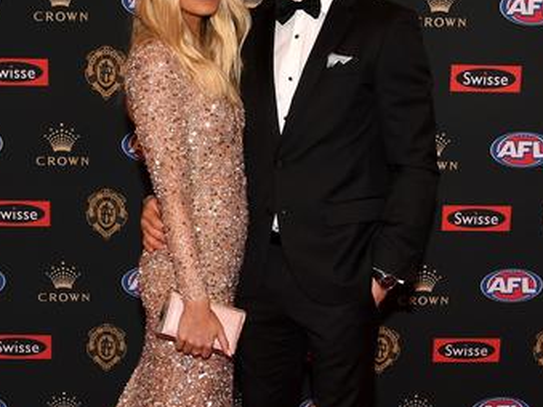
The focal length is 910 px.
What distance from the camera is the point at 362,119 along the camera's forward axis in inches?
98.8

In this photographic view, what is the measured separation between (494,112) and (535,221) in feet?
1.62

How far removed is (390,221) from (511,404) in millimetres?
1952

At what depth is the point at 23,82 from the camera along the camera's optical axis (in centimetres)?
369

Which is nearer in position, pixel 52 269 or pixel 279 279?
pixel 279 279

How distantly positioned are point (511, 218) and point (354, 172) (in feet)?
5.40

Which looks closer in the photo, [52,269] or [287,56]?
[287,56]

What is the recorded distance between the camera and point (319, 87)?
2.48m

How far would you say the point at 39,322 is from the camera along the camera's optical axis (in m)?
3.83

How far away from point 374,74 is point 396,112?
0.39 feet

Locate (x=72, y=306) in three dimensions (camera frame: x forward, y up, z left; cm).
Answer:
(384, -44, 85)

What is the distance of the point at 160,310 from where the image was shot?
2.59 m

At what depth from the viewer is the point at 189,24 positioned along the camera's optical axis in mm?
2603

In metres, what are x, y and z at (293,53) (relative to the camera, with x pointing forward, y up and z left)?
(2.59, 0.42, -0.06)

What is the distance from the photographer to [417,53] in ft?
8.16

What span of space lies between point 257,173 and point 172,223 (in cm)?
30

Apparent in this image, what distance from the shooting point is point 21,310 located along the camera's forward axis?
3.82m

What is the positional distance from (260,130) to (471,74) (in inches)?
61.6

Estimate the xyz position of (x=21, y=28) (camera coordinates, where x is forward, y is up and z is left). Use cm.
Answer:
(366, 71, 101)

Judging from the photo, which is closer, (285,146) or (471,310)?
(285,146)

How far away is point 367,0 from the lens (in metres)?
2.57
